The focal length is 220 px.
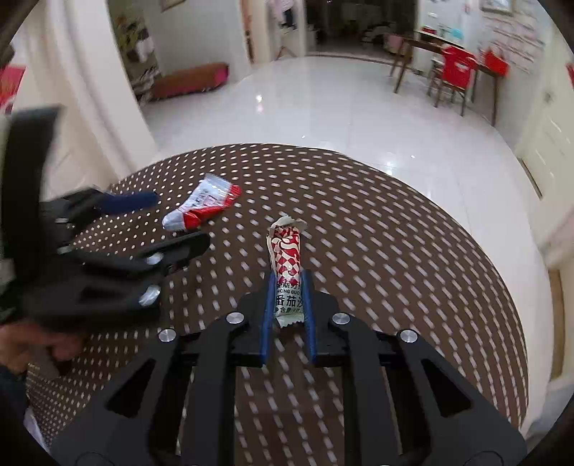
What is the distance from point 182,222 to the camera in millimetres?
154

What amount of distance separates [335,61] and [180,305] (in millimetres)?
4167

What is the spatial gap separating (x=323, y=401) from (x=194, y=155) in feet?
0.895

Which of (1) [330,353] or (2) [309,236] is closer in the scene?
(1) [330,353]

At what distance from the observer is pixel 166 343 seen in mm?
63

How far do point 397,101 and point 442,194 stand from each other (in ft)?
4.597

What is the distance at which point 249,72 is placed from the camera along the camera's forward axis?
2.697 metres

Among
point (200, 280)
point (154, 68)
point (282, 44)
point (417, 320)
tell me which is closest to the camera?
point (417, 320)

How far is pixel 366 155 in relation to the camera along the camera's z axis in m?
1.333

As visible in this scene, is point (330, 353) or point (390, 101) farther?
point (390, 101)

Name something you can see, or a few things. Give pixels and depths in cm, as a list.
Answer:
- red-and-white checked sachet [287, 258]: 13.3 cm
- wrapper [201, 208]: 17.5 cm

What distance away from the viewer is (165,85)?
240.0 centimetres

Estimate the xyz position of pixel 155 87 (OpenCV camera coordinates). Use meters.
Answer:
(-1.991, -2.041, 2.438)

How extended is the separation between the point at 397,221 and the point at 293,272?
9.4 cm

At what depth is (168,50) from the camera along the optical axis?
212.8cm

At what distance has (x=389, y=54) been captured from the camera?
3.323m

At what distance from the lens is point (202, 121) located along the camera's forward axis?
1.854m

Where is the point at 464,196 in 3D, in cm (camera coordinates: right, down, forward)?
(111.8, -16.4, 107.1)
